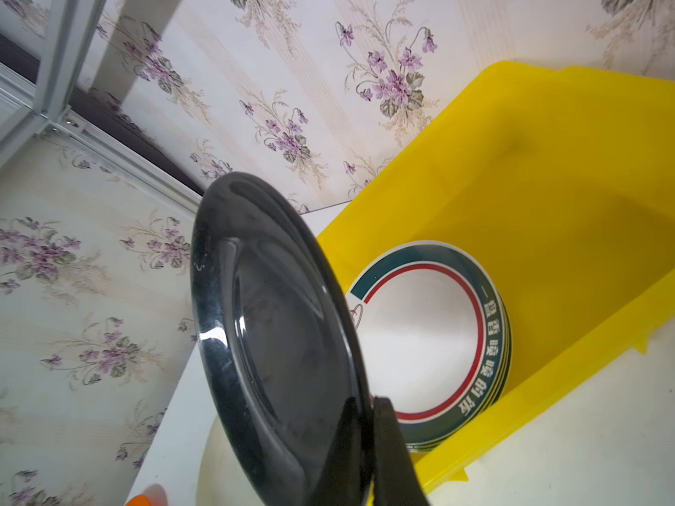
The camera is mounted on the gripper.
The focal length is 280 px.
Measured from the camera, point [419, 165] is 30.7 centimeters away.
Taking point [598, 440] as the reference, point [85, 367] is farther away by 38.2 centimeters.
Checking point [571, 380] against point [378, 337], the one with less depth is point [571, 380].
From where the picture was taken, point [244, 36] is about 38.1 centimeters away.
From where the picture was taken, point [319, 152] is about 48.3 centimeters away.
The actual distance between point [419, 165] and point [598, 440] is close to 26.2 centimeters.
